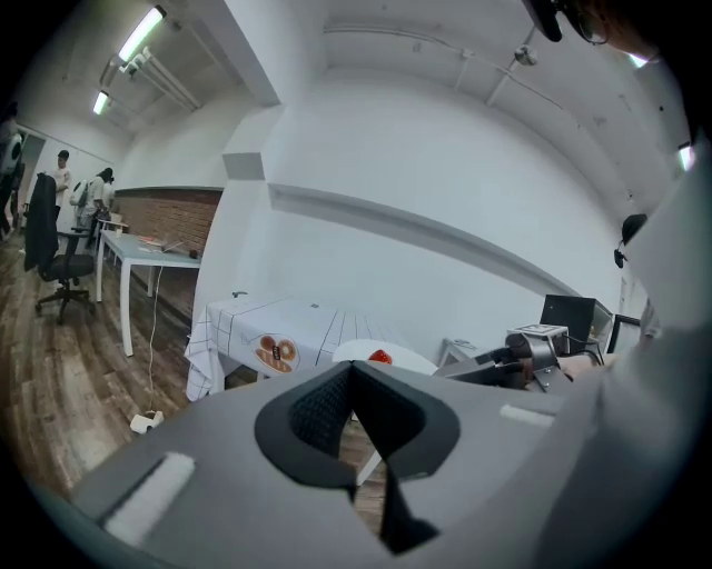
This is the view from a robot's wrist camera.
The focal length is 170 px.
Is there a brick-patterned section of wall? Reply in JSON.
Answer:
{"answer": "yes"}
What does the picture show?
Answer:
A fisheye view past a gripper's dark jaws into a white-walled room with tables, an office chair and a few people.
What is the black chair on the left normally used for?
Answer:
Sitting on
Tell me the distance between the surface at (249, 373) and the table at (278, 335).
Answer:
roughly 107.8 centimeters
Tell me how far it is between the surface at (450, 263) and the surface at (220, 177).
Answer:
roughly 208.9 centimeters
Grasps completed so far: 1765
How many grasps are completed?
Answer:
1765 grasps
